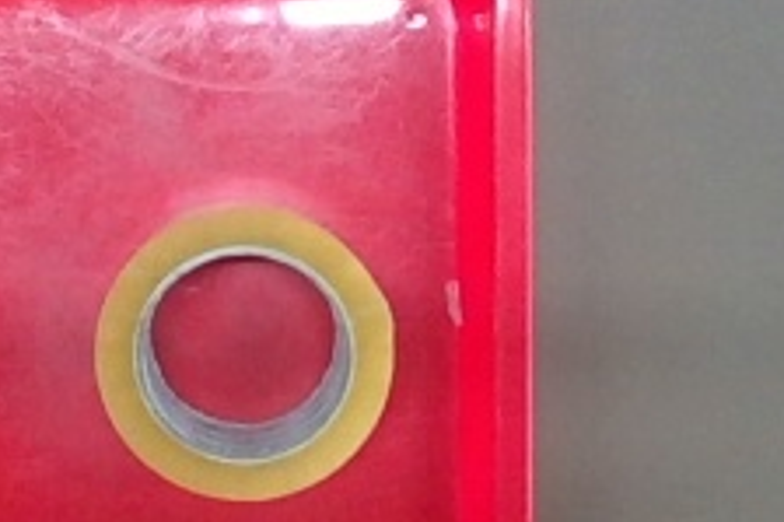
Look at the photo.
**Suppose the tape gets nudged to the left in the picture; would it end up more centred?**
No

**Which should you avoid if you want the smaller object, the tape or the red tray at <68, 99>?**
The red tray

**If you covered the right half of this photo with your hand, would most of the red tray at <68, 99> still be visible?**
Yes

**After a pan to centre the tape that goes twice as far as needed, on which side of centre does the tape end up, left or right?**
Right

